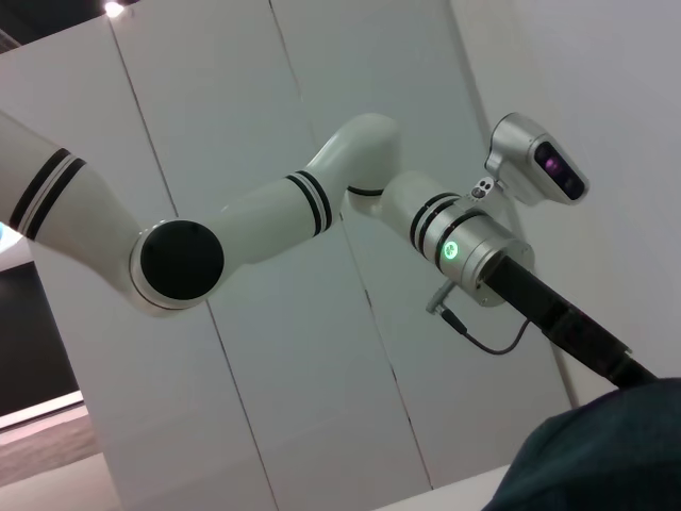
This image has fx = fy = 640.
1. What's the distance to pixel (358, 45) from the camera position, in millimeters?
1384 millimeters.
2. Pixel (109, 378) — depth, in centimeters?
150.0 centimeters.
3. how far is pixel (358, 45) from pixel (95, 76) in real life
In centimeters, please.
60.0 centimeters.
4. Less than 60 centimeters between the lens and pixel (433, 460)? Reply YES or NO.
NO.
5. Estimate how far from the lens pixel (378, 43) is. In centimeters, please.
137.7 centimeters.
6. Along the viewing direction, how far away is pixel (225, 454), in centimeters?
147.8 centimeters.
